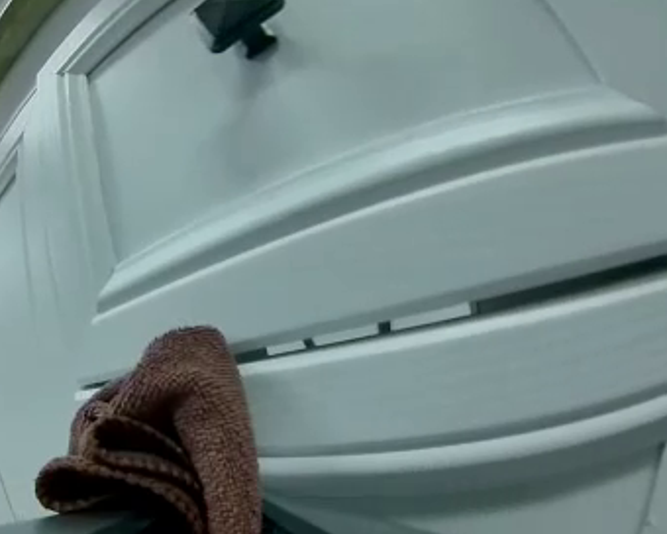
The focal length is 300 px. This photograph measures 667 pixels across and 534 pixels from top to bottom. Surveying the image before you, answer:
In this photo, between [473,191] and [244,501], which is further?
[473,191]

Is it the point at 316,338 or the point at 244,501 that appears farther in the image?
the point at 316,338

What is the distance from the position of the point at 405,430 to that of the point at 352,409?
17 mm

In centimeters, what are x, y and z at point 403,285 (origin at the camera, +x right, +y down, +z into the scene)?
(1.9, 0.5, 8.4)

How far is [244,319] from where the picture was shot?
0.298 ft

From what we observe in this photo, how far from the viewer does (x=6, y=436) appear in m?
0.125

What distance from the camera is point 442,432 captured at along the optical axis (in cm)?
7.8

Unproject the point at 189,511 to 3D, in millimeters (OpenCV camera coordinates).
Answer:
(-34, 64, 54)

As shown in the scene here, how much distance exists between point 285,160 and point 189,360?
0.072 meters

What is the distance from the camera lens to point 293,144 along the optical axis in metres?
0.100

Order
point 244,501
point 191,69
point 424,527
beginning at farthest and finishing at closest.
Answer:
1. point 191,69
2. point 424,527
3. point 244,501

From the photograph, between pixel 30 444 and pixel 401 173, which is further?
pixel 30 444

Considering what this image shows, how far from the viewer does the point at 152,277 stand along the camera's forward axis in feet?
0.327

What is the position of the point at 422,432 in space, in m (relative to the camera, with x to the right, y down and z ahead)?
(0.028, 0.045, 0.079)

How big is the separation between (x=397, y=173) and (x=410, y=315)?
0.127ft

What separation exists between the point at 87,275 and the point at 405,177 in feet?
0.446

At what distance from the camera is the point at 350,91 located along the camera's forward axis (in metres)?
0.098

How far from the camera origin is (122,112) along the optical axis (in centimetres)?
11.6

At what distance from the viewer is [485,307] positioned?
82 mm

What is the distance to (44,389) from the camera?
11.5 cm

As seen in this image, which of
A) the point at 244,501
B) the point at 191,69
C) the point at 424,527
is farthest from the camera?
the point at 191,69

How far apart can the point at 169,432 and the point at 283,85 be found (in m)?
0.121

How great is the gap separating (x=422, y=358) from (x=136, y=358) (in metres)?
0.105
